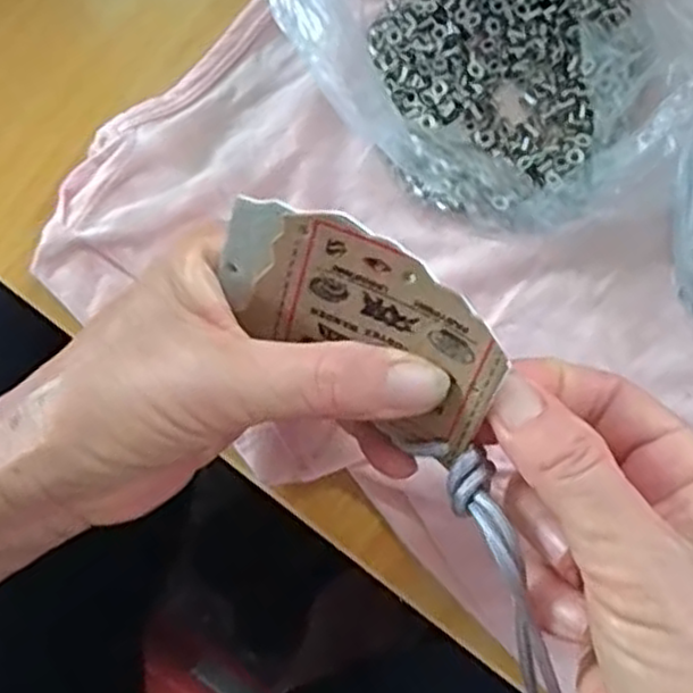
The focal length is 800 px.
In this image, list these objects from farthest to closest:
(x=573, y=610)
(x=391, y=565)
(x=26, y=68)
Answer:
(x=26, y=68) > (x=391, y=565) > (x=573, y=610)

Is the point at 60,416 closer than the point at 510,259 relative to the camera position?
Yes

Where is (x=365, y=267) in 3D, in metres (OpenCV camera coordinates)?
(0.005, -0.021, 0.214)

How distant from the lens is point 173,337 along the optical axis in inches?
8.66

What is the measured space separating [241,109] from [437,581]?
18.8cm

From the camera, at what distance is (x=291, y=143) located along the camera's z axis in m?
0.299

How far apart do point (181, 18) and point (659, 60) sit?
183mm

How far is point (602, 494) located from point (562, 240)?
12.1 cm

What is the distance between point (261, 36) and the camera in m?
0.309

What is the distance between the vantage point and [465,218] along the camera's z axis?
0.293 meters

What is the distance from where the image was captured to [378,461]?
24.1 centimetres

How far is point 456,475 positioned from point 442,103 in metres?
0.145

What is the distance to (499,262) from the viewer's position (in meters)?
0.288

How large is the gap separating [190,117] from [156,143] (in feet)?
0.057

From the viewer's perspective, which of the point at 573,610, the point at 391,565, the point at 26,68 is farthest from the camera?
the point at 26,68

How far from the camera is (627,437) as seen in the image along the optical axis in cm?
21.9

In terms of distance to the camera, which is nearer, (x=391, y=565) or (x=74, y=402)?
(x=74, y=402)

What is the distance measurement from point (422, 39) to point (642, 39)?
80 mm

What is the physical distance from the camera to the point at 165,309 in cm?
22.6

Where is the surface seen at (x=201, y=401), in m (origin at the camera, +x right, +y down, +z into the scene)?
(-0.037, 0.014, 0.211)

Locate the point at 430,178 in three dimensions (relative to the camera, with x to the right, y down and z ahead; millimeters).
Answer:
(31, -62, 290)

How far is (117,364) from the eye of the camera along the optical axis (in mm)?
219

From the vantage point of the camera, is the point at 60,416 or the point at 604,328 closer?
the point at 60,416
